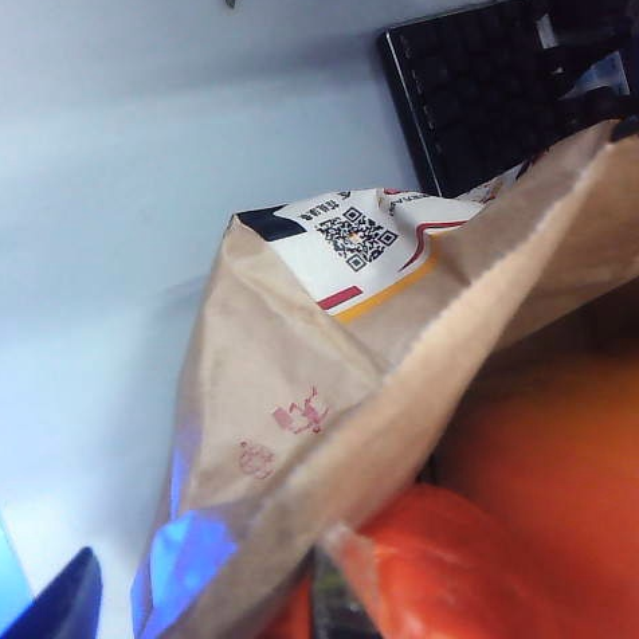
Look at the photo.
Q: Is the black keyboard at pixel <496, 89> at a distance of less than 6.9 in from the tips of the gripper fingers?
Options: No | Yes
A: No
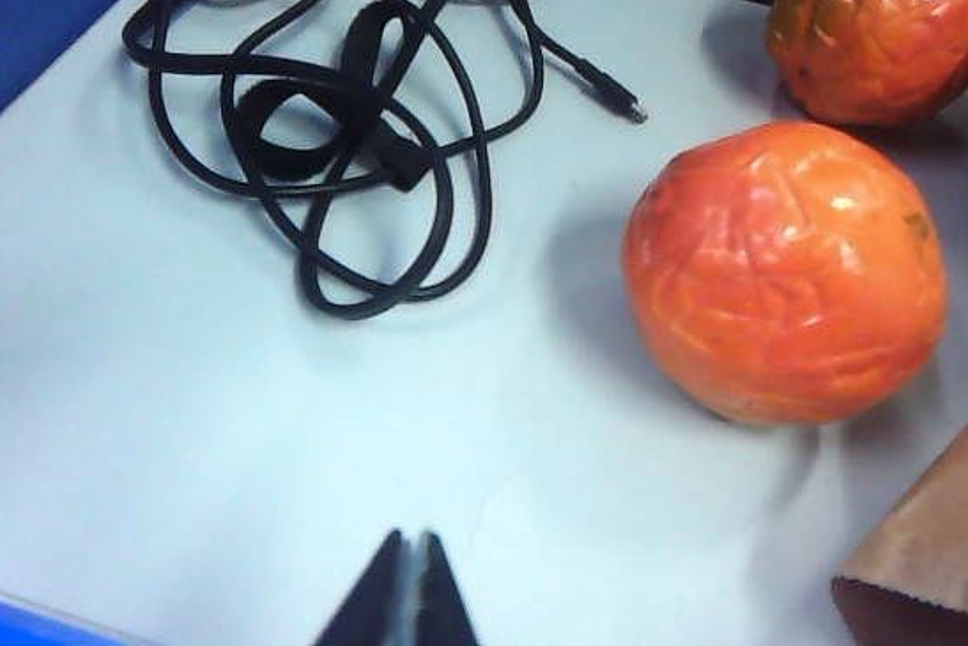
Q: Is the bag at pixel <954, 540> at a distance of less than 3 in from the tips of the gripper fingers?
Options: No | Yes
A: No
